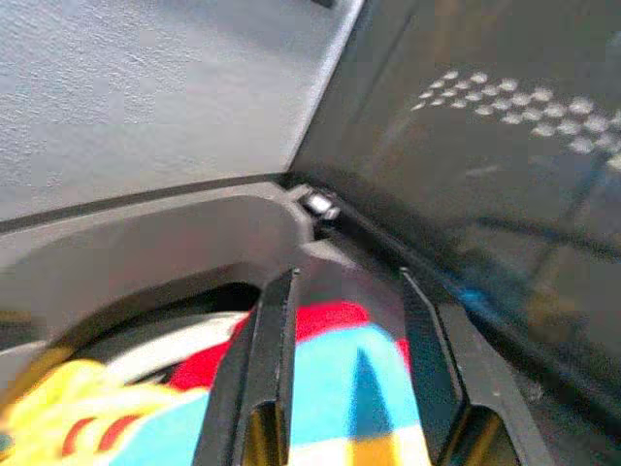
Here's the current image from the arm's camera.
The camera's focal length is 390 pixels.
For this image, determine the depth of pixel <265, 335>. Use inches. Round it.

Maybe 3 inches.

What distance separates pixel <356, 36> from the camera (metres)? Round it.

0.33 metres, roughly.

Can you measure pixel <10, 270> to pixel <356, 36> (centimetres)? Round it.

30 centimetres

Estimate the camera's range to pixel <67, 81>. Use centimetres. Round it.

Maybe 37 centimetres.

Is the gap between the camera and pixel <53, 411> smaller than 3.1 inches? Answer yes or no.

No

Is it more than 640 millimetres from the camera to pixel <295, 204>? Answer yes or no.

No

